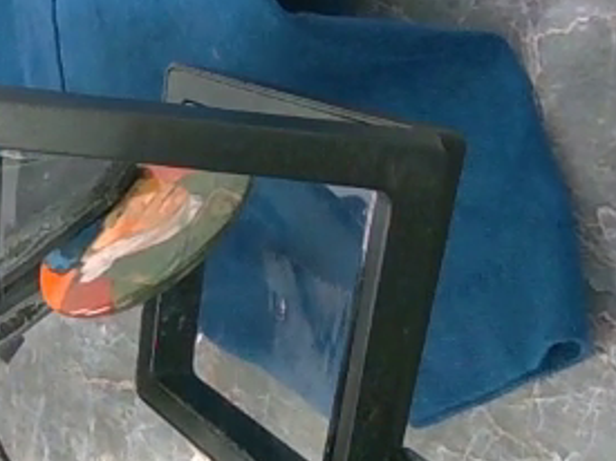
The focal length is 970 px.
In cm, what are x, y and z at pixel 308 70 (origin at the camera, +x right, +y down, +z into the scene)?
(-0.1, -3.3, 21.4)

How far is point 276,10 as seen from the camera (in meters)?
0.201

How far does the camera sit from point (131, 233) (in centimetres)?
13.8

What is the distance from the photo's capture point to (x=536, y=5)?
223mm

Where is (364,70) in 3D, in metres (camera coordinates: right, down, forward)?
(0.011, -0.034, 0.221)

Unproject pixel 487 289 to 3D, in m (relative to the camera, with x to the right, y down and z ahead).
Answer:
(0.039, 0.014, 0.223)

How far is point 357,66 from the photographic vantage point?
21.9cm

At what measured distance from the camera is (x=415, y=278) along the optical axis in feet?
0.416

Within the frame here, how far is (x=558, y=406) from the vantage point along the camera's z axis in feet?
0.690

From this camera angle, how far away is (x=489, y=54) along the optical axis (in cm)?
22.7

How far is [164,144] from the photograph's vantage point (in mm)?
125

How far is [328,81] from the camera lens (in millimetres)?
219
